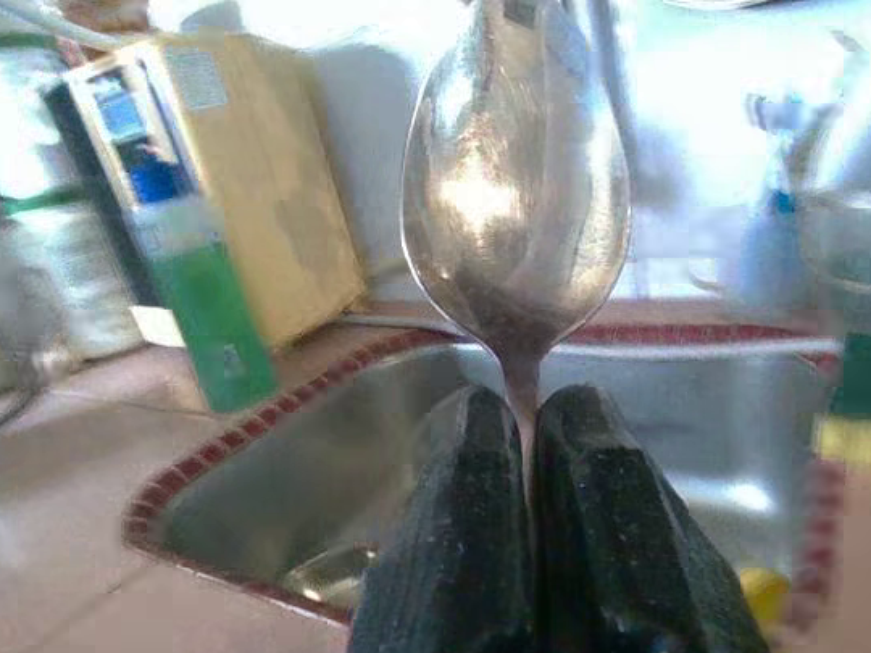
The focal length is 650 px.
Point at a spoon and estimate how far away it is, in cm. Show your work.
Location: (516, 179)
Edges: (404, 229), (628, 229)
Apparent size = 628 - 404 = 224 px
True size: about 4.1 cm
Distance from the camera = focal length * true size / apparent size = 650 * 4.1 / 224 = 11.9 cm
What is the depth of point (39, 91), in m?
0.64
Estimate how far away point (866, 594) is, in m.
0.23
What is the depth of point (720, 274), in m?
0.49
